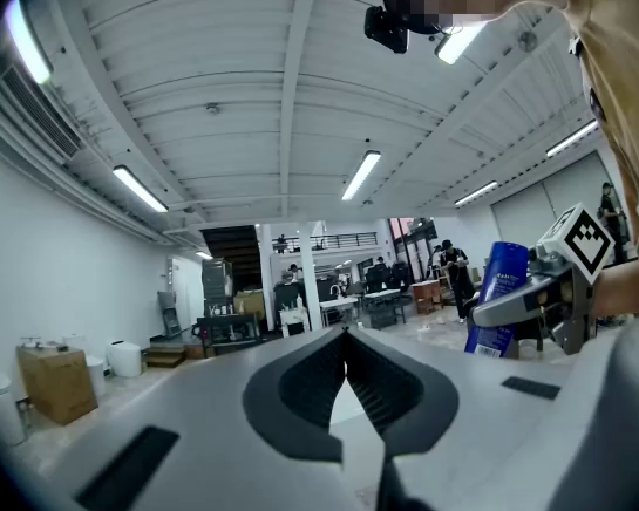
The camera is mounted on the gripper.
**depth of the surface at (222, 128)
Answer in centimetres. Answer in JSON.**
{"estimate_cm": 152.3}

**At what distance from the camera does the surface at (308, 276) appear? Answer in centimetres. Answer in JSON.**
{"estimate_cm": 353.7}

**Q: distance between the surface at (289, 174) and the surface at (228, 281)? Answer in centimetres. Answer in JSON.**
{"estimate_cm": 254.2}

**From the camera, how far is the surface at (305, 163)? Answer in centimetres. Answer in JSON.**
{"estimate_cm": 232.2}

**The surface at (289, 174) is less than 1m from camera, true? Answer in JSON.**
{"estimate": false}

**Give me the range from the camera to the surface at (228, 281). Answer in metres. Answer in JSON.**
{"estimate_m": 3.587}

